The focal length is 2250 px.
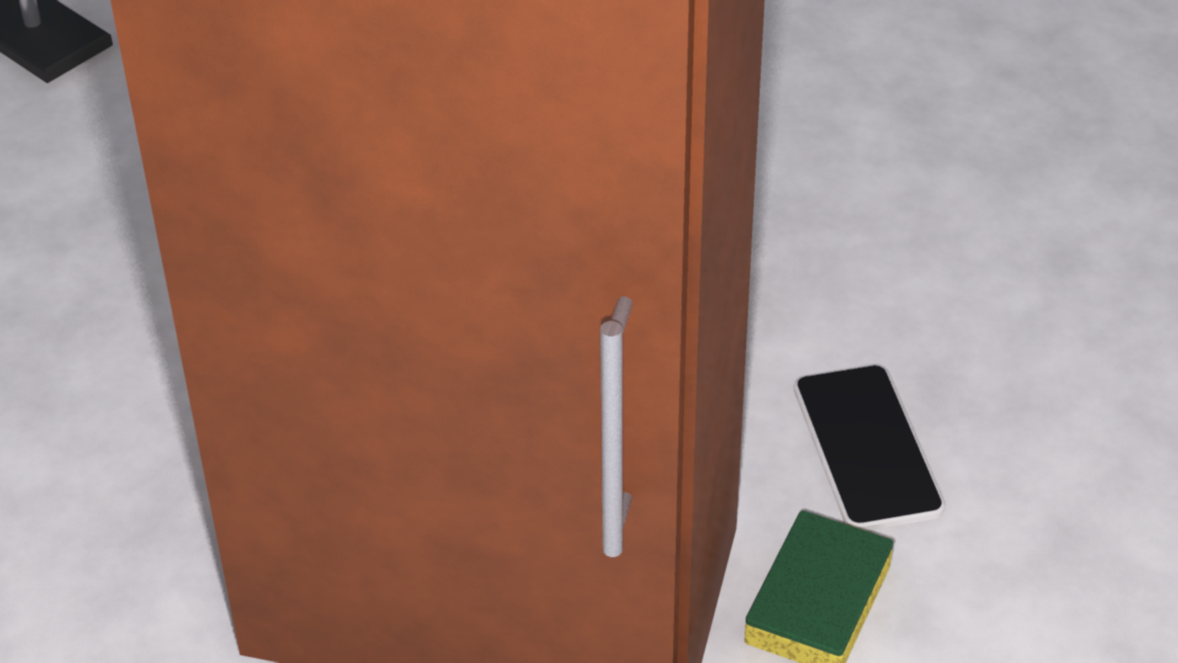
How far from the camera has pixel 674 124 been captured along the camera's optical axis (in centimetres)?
104.7

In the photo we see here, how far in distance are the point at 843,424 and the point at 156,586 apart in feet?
1.58

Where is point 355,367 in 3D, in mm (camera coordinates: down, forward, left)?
(19, 1220, 127)

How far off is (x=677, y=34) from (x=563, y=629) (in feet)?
1.49

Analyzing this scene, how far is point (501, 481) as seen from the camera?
125.7cm

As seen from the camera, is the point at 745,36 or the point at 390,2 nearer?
the point at 390,2

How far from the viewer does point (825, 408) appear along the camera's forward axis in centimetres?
158.1

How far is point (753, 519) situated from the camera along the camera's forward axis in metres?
1.52

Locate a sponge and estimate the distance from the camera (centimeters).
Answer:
(818, 591), 144.1 centimeters

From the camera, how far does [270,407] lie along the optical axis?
1.26 m

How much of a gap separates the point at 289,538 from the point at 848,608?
14.16 inches

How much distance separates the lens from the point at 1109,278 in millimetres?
1685

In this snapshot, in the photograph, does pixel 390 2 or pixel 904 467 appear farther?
pixel 904 467

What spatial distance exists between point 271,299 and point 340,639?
11.45 inches

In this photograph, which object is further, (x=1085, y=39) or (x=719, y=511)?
(x=1085, y=39)

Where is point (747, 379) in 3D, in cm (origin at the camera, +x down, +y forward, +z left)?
(3.4, 161.4, -11.4)

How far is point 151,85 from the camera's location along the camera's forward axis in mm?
1111

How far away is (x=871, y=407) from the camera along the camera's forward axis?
5.189 ft
